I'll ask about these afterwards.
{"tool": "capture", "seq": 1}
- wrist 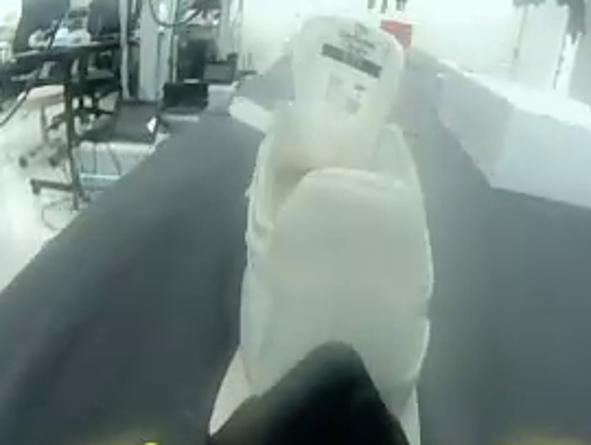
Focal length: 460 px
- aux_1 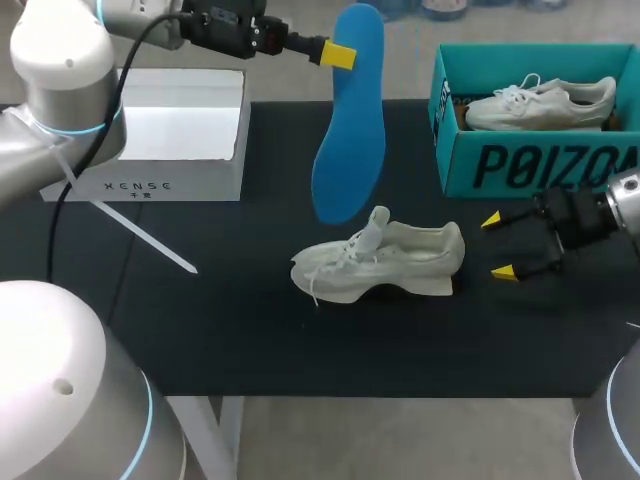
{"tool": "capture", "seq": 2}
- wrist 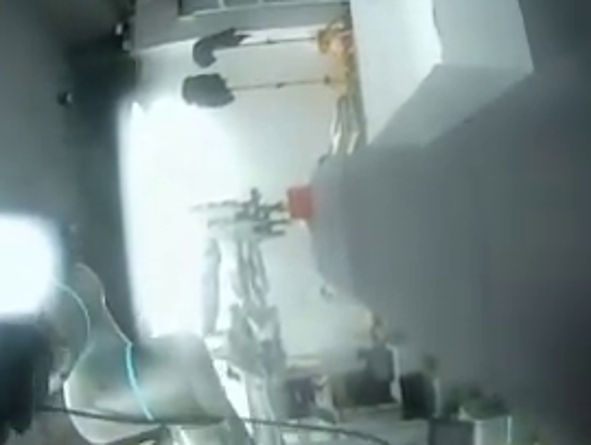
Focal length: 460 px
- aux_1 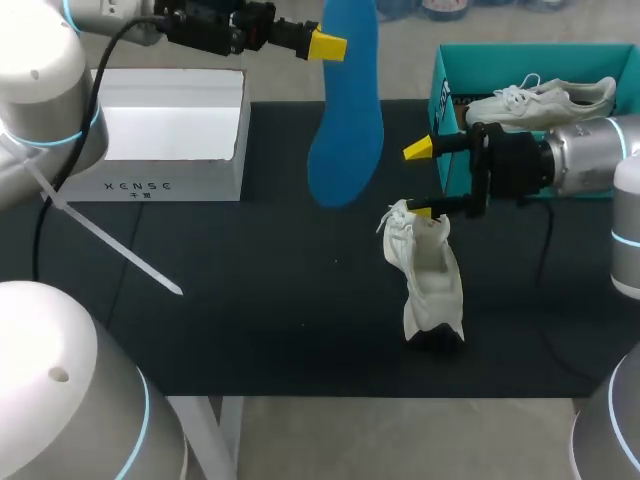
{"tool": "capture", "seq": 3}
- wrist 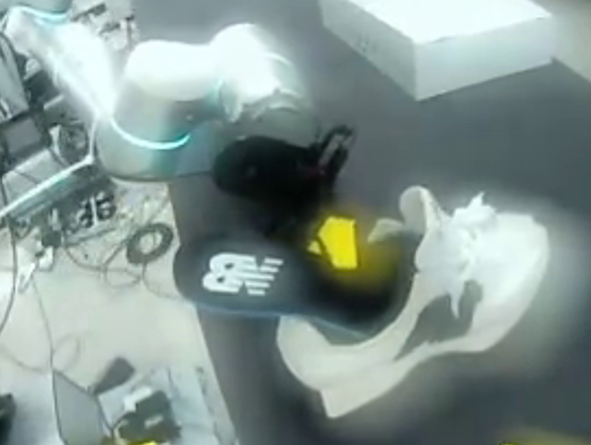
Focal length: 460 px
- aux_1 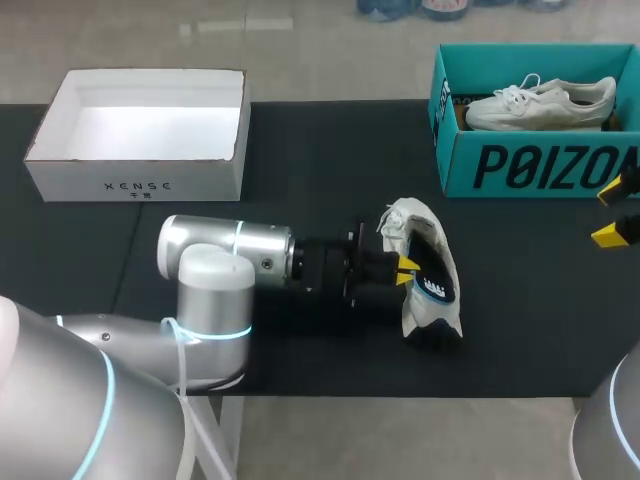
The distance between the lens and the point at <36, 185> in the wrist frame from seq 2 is 395.6cm.
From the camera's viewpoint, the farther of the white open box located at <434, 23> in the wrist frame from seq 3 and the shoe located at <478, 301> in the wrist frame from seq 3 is the white open box.
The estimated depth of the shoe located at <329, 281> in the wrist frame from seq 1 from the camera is 14.3cm.
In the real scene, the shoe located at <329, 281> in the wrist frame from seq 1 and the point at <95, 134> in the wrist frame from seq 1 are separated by 209.8cm, point to point.
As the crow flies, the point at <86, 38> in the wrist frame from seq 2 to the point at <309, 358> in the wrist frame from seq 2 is 434.7cm.
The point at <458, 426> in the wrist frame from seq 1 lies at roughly 19.6cm from the camera.
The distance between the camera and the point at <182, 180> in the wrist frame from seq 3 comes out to 66.8cm.
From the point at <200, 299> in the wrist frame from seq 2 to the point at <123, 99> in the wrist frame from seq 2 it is 400.7cm.
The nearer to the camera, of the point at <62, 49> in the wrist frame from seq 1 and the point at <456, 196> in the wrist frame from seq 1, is the point at <456, 196> in the wrist frame from seq 1.
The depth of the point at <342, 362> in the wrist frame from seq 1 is 14.7cm.
